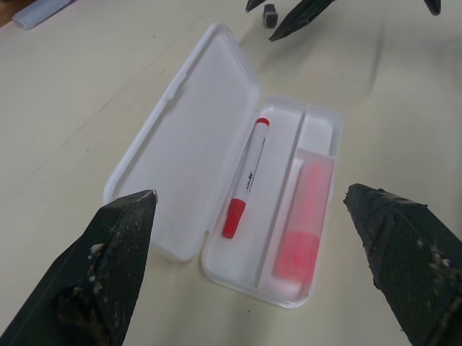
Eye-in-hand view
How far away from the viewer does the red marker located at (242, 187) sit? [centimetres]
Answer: I'd estimate 25.2 cm.
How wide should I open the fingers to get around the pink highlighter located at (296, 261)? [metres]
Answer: 0.028 m
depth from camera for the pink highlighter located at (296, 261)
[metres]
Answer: That's 0.213 m.
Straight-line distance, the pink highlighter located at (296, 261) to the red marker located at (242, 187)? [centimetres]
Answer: They're about 7.7 cm apart.
